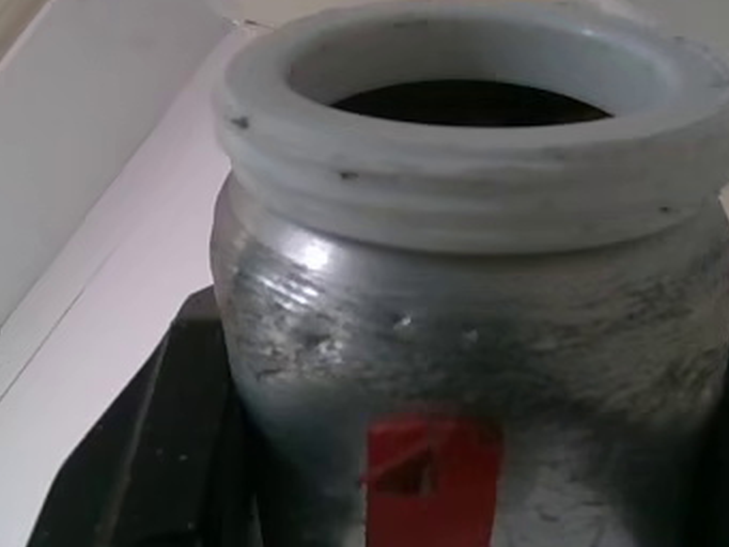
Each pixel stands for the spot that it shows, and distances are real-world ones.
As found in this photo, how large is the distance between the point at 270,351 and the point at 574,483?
25 mm

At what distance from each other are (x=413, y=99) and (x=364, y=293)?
2.3 centimetres

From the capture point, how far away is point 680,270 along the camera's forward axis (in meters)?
0.060

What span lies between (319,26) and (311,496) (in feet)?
0.125

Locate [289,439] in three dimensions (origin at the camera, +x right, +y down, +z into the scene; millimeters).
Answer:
(-6, 13, 66)

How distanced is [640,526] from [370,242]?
0.109 feet

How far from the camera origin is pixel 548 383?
59mm

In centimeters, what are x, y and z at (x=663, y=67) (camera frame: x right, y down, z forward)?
(2.3, -1.6, 6.5)

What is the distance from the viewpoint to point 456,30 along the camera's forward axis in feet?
0.230

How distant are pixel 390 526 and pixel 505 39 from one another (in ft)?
0.132

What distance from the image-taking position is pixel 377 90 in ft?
0.235

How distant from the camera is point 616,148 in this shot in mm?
53

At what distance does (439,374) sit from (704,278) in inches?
0.84

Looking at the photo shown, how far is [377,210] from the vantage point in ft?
0.180

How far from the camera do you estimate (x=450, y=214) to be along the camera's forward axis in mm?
54

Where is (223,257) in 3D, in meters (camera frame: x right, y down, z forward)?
(-0.011, -0.001, 0.066)

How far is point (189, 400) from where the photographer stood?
6.8cm

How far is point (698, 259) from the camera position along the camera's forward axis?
2.41 inches
